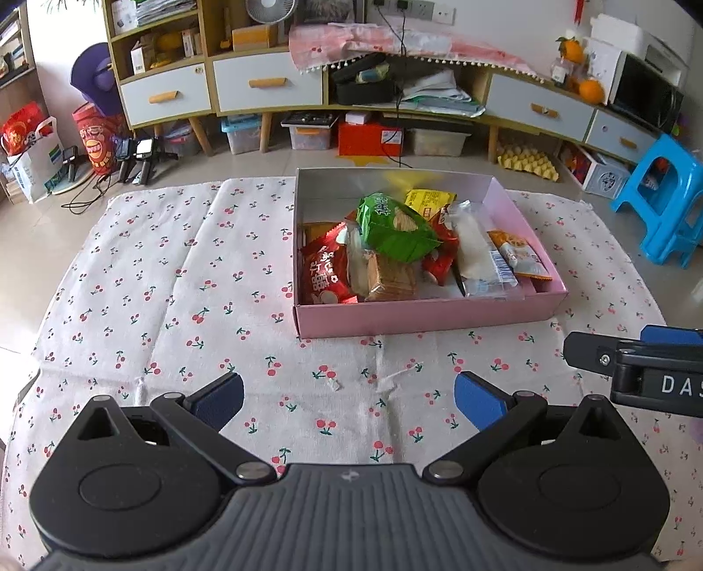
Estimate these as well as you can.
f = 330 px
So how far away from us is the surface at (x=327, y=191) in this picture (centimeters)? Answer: Approximately 37.3 centimeters.
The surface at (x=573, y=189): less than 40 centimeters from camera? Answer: Nope.
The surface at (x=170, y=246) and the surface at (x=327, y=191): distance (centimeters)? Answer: Approximately 19.6 centimeters.
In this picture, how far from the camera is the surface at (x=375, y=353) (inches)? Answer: Approximately 10.3 inches.
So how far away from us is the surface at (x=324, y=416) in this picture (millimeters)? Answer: Approximately 227 millimeters.
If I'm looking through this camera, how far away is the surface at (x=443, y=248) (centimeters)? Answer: Approximately 27.6 centimeters.
